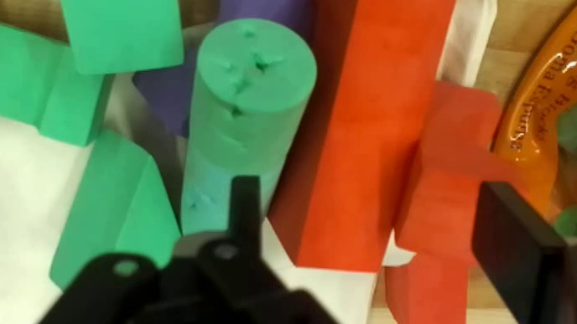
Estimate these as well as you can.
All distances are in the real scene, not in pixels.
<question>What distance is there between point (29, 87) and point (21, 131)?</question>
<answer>3.3 cm</answer>
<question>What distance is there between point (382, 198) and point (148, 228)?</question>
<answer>10.1 cm</answer>
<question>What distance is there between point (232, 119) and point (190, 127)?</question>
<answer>2.8 cm</answer>
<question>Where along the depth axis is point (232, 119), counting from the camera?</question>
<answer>19.0 cm</answer>
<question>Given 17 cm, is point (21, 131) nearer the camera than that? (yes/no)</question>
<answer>No</answer>
